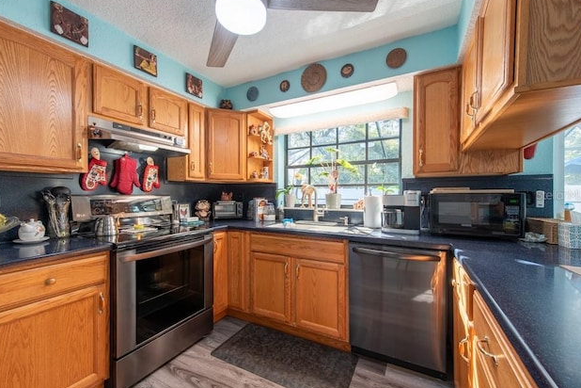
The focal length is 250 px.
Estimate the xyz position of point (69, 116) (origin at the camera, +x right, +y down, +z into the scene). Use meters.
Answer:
(-1.45, -0.51, 1.60)

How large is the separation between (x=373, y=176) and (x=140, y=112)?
2264 millimetres

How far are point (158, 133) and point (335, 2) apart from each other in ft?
5.35

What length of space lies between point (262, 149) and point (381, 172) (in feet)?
4.52

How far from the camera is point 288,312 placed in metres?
2.07

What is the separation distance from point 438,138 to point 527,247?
874 millimetres

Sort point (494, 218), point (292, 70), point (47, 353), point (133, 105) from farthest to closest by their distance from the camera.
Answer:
1. point (292, 70)
2. point (133, 105)
3. point (494, 218)
4. point (47, 353)

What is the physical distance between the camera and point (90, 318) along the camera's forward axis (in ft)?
4.60

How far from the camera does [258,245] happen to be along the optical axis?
223 cm

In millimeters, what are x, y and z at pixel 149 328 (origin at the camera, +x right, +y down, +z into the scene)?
(-968, 918, 1677)

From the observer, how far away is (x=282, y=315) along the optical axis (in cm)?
210

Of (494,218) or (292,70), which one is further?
(292,70)

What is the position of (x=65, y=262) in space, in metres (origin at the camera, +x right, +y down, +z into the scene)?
(-1.19, 0.36, 1.30)

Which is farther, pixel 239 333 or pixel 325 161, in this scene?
pixel 325 161

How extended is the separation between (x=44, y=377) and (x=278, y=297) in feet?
4.73

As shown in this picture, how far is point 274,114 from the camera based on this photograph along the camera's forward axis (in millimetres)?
2682

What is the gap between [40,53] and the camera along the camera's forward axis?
1.48 meters

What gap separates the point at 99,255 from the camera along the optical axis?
1.44 m

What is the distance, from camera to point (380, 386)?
154 centimetres

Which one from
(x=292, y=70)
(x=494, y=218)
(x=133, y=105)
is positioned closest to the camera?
(x=494, y=218)

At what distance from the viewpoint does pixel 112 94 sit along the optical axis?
6.03 feet

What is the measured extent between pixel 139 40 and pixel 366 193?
2.50 meters

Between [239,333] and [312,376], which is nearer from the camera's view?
[312,376]
